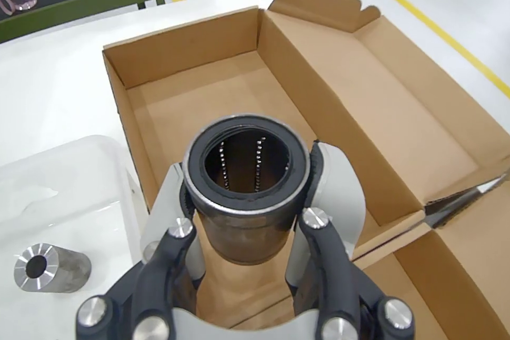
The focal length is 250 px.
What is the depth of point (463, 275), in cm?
18.7
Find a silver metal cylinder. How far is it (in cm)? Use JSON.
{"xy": [52, 268], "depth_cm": 19.4}
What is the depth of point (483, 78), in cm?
130.9
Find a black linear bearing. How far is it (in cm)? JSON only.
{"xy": [247, 207], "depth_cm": 9.6}
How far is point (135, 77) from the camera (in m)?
0.333
